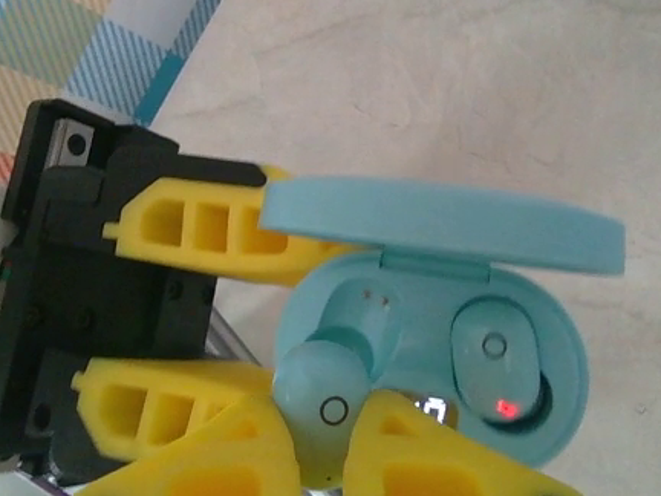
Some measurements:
Depth estimate for the point at column 52, row 81, please.
About 59.6 centimeters.
Tell which is farther away: the point at column 542, row 339 or the point at column 303, row 426.
I'd go with the point at column 542, row 339.
What distance separates the point at column 52, row 81 from the point at column 222, row 187?
Best guess: 55.4 centimeters.
